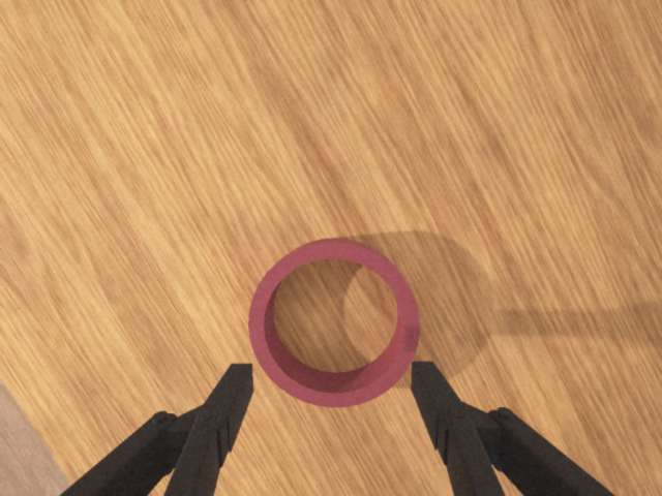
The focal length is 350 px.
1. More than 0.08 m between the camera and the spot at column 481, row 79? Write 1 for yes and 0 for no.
1
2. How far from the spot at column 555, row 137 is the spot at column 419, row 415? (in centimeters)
Around 18.2 cm, point to point.
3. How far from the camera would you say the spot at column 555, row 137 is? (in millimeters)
It's roughly 192 mm from the lens.
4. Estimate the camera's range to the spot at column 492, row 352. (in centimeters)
Its depth is about 20.9 cm.
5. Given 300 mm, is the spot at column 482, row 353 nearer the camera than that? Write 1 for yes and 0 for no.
1
